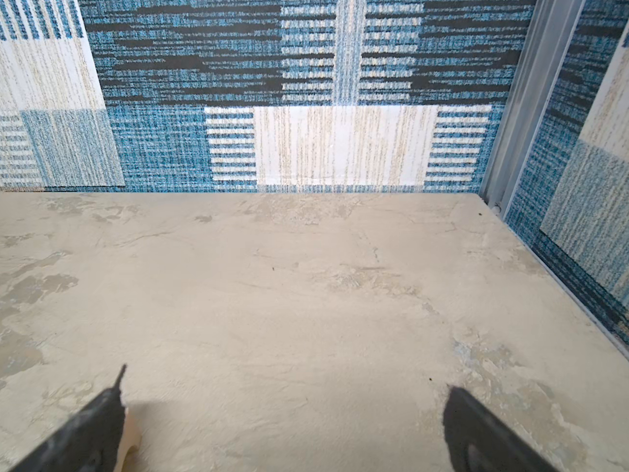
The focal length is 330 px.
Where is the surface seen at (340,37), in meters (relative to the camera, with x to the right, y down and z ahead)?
(0.031, -0.235, 0.412)

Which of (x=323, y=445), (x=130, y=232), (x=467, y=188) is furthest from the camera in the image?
(x=467, y=188)

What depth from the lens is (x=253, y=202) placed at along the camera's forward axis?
1.463 ft

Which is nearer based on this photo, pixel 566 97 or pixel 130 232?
pixel 130 232

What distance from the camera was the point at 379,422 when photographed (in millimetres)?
223

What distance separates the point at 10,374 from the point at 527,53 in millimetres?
602

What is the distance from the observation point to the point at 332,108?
456 millimetres

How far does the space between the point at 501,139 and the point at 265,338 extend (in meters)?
0.41

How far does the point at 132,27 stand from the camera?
0.39 metres

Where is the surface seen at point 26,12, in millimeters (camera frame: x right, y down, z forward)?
(-365, -264, 373)

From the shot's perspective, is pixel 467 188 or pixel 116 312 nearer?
pixel 116 312

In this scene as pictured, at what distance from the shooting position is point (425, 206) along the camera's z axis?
0.45 m

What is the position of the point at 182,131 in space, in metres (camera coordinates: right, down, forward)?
(-0.195, -0.143, 0.459)

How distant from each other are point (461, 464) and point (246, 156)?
0.45 meters

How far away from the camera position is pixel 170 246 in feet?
1.18

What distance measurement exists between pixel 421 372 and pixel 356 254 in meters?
0.14

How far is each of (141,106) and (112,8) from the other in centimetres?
11.1

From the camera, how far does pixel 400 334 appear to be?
0.28 meters

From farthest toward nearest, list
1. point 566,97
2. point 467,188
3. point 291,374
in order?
1. point 467,188
2. point 566,97
3. point 291,374

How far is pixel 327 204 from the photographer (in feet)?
1.47

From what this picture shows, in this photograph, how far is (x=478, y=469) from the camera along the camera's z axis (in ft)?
0.29

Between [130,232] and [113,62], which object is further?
[113,62]

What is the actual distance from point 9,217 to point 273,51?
0.40 meters
